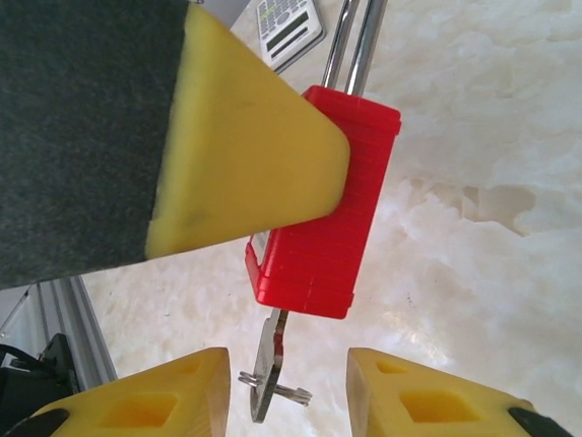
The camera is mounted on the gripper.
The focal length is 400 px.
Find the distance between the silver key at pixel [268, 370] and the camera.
10 cm.
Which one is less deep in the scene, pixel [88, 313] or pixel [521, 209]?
Pixel [521, 209].
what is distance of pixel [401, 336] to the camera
22 cm.
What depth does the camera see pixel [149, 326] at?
38 cm.
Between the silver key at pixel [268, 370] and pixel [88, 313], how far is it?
45 cm.
